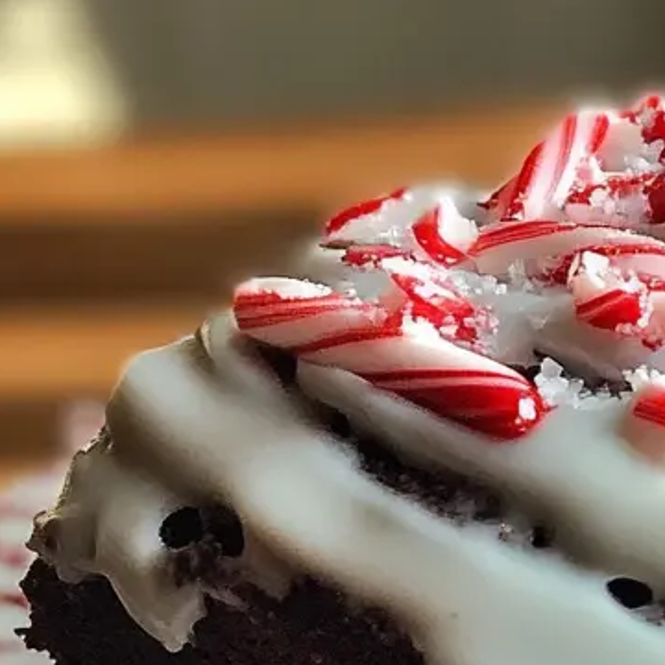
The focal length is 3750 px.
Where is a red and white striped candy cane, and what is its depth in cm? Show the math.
Position in the image: (388, 351)
Opposite edges: (237, 290), (544, 414)
Apparent span = √((544 - 237)² + (414 - 290)²) = 331 px
Physical span ≈ 3.3 cm
Distance from the camera = focal length · physical span / apparent span = 3750 · 3.3 / 331 = 37.4 cm
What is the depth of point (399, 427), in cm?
37.1
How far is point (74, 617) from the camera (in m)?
0.397
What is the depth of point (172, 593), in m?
0.378
